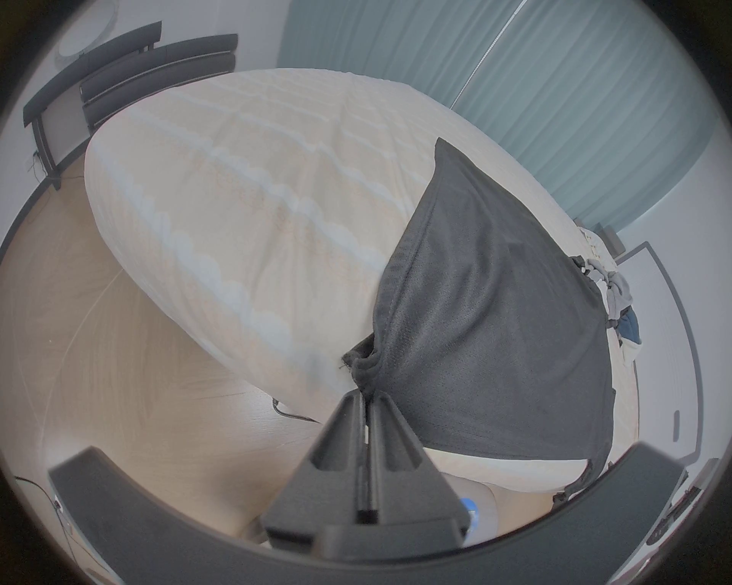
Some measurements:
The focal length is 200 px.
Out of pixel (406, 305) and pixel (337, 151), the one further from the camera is pixel (337, 151).
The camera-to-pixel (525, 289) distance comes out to 7 inches.
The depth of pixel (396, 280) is 5 inches.
